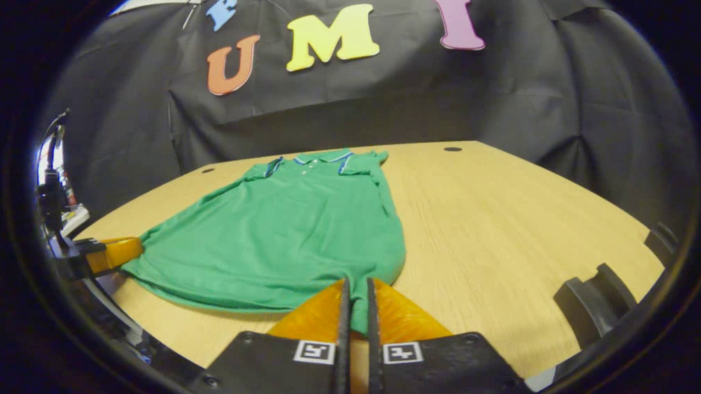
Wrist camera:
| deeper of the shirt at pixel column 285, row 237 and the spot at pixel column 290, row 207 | spot at pixel column 290, row 207 |
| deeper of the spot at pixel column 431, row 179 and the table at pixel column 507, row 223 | spot at pixel column 431, row 179 |
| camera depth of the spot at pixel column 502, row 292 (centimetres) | 13 |
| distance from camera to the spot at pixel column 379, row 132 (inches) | 29 |
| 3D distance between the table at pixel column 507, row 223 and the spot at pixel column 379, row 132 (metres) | 0.60 |
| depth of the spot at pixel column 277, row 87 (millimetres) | 723 |
